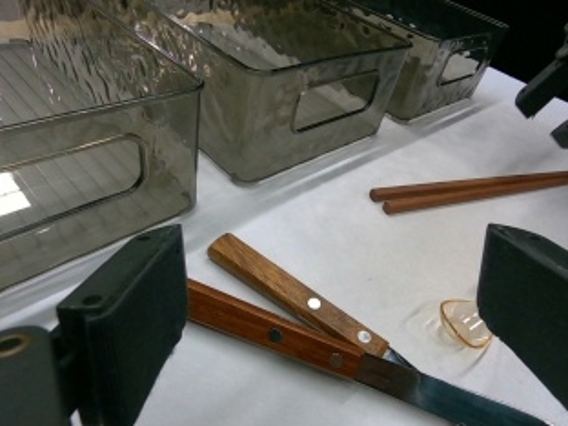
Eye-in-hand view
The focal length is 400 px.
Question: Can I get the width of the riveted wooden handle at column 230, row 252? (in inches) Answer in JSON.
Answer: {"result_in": 0.5}

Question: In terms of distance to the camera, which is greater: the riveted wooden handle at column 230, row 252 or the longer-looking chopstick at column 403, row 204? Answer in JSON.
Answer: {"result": "longer-looking chopstick"}

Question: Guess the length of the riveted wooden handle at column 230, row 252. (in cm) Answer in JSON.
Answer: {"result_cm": 9.5}

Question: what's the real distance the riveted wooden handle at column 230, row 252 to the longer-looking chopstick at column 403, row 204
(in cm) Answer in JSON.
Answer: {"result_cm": 12.5}

